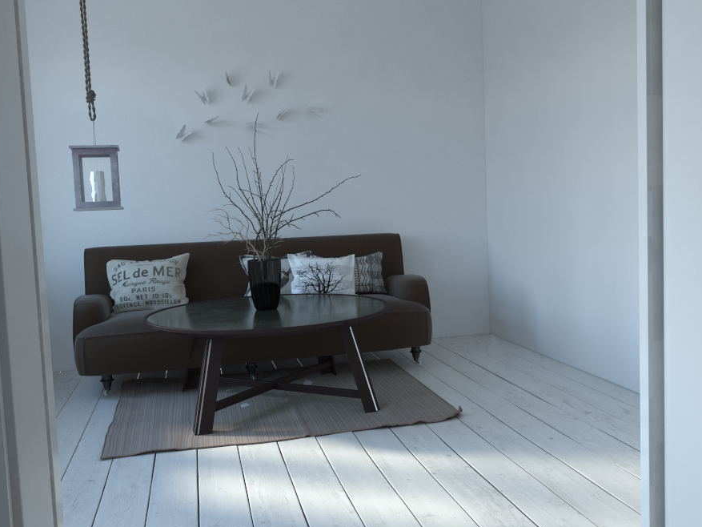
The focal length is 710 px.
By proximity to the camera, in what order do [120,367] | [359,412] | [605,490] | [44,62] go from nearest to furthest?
[605,490]
[359,412]
[120,367]
[44,62]

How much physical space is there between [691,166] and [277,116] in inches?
153

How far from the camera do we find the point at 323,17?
510 cm

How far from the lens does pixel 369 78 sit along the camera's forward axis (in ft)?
17.1

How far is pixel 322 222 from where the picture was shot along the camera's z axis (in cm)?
520

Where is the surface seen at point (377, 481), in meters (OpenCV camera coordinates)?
(0.10, 0.82, 2.68)

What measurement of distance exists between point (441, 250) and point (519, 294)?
2.39ft

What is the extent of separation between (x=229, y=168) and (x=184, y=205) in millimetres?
404

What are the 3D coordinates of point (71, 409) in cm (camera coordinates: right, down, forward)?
(-151, 79, 389)

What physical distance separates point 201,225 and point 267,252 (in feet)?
4.45

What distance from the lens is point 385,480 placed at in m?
2.69

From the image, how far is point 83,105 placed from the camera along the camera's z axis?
479 centimetres

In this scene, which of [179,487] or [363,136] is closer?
[179,487]

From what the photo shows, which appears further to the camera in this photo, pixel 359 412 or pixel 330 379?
pixel 330 379

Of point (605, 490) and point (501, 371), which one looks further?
point (501, 371)

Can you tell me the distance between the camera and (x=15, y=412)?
3.53 ft

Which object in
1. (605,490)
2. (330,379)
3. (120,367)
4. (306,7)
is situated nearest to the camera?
(605,490)

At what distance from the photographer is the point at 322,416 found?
11.6 feet

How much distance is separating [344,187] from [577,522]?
132 inches

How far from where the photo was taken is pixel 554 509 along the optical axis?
2.36 meters

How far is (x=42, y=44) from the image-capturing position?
185 inches

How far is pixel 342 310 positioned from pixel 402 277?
1.11 metres

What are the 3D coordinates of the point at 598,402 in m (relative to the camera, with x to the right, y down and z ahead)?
(1.26, 0.71, 3.57)
